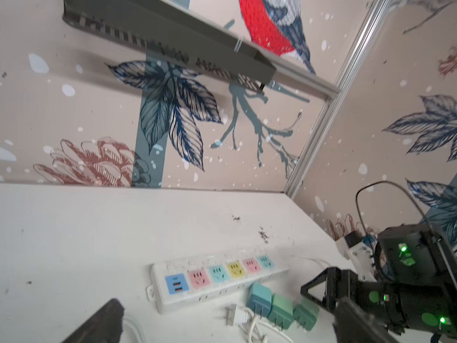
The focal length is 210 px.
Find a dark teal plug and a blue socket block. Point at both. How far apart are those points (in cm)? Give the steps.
Dark teal plug: at (259, 298), depth ≈ 40.2 cm
Blue socket block: at (176, 281), depth ≈ 36.9 cm
Difference across the image ≈ 15.4 cm
Depth difference = 40.2 - 36.9 = 3.3 cm
Straight-line distance = sqrt(difference across the image^2 + depth difference^2) = sqrt(15.4^2 + 3.3^2) = 15.7 cm
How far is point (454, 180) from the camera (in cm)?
51.9
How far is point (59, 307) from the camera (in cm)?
30.7
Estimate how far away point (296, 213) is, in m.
0.81
